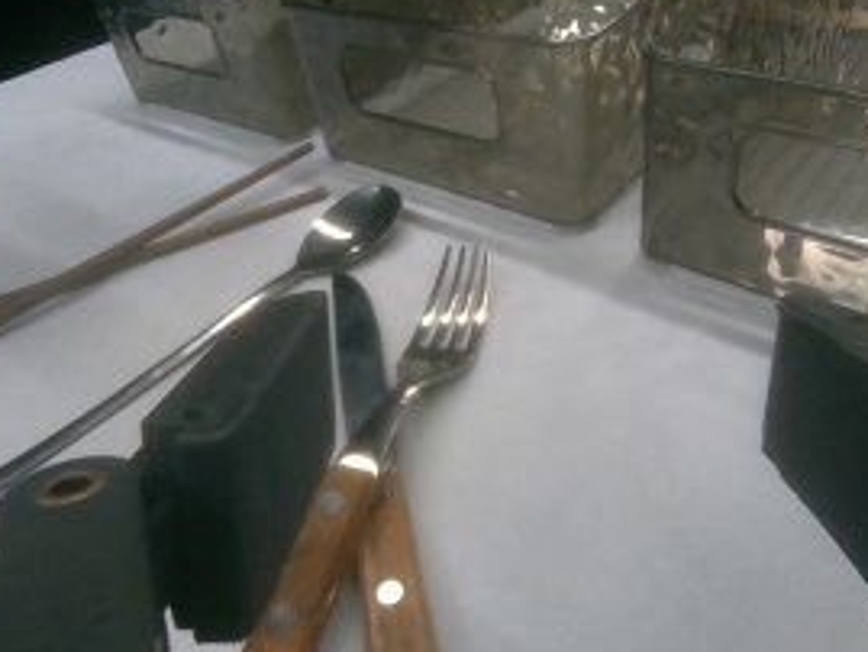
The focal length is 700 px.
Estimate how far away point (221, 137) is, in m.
0.39
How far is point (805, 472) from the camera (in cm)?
9.0
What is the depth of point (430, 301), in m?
0.25
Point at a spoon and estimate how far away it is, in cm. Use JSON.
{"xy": [346, 234], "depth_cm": 28.0}
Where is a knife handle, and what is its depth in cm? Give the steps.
Location: (398, 631)
Edge pixels: (363, 579), (421, 573)
Size in pixels = √((421 − 363)² + (579 − 573)²) = 58 px
Real size ≈ 1.3 cm
Distance from the camera = focal length × real size / size in pixels = 700 × 1.3 / 58 = 15.7 cm
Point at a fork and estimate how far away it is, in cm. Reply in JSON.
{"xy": [437, 356], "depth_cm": 23.0}
